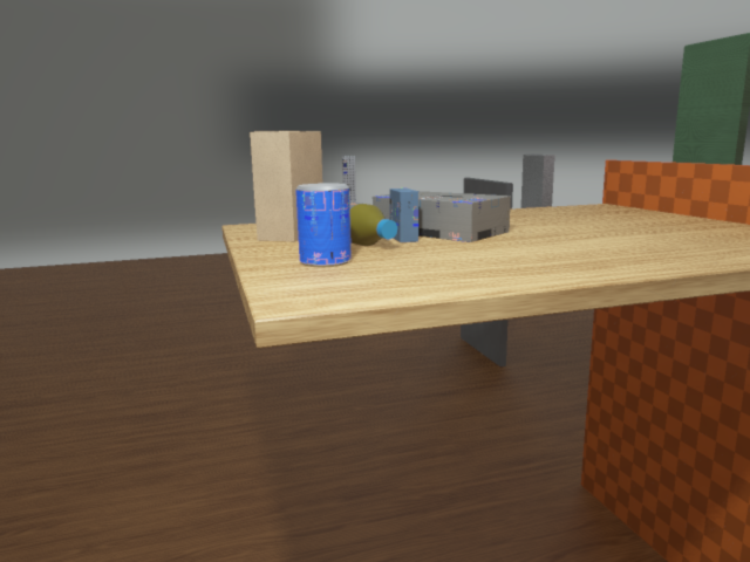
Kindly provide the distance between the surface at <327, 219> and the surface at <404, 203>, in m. 0.22 m
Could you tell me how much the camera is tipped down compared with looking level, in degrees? 14°
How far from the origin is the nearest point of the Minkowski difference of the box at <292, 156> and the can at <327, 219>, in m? 0.15 m
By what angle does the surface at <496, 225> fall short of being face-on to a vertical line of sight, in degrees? 90°
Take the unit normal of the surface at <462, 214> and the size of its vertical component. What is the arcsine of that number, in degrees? 0°
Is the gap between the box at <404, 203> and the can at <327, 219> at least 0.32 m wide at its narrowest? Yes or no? no
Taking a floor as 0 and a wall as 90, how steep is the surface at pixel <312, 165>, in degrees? 90°
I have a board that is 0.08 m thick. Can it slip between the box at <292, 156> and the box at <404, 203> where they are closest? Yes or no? yes
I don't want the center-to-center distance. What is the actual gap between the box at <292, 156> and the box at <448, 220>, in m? 0.10 m
